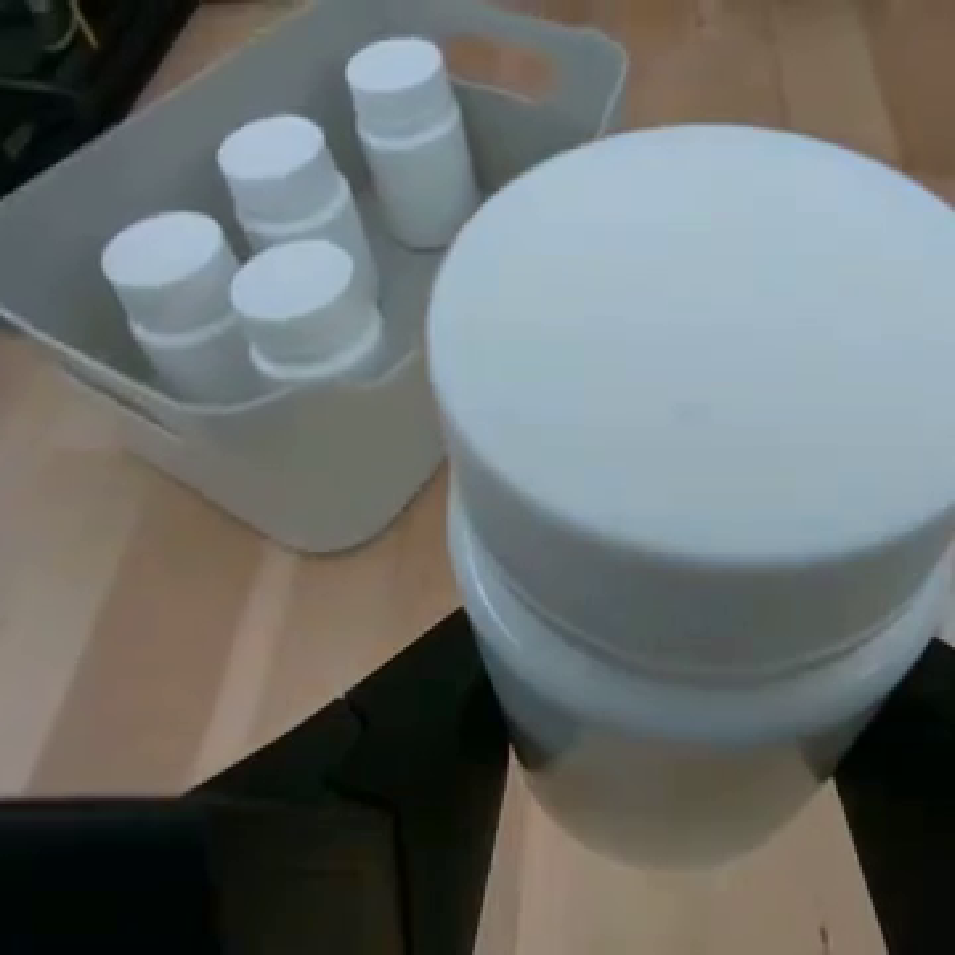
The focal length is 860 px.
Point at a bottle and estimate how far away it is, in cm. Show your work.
Location: (409, 123)
Endpoints: (364, 155), (462, 131)
Size in the image = √((462 − 364)² + (155 − 131)²) = 101 px
Real size ≈ 3.8 cm
Depth = focal length × real size / size in the image = 860 × 3.8 / 101 = 32.4 cm
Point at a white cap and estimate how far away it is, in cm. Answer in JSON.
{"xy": [733, 343], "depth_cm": 4.7}
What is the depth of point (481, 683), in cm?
7.9
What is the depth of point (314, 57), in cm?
32.7
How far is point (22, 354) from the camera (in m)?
0.343
